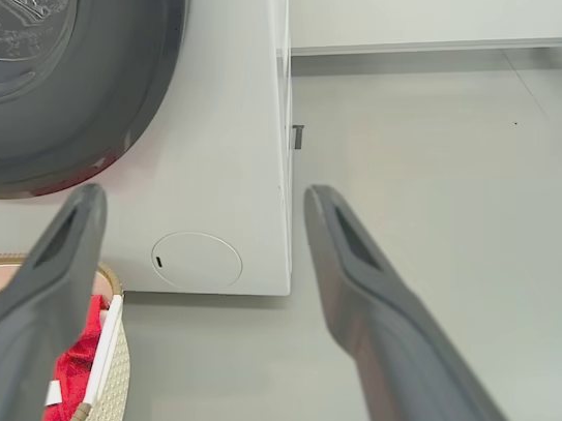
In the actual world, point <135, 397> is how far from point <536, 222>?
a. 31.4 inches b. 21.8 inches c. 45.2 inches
b
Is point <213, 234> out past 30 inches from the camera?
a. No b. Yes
a
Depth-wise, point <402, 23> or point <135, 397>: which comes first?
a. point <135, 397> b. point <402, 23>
a
